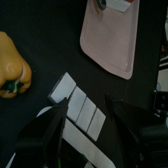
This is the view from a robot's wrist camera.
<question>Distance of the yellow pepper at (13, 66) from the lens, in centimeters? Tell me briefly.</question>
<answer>Along the camera's viewing axis, the yellow pepper at (13, 66) is 11.4 cm out.</answer>
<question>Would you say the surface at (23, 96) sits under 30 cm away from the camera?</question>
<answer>Yep.</answer>
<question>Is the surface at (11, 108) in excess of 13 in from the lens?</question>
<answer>Nope.</answer>
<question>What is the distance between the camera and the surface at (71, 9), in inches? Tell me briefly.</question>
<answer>The distance from the camera to the surface at (71, 9) is 8.1 in.</answer>
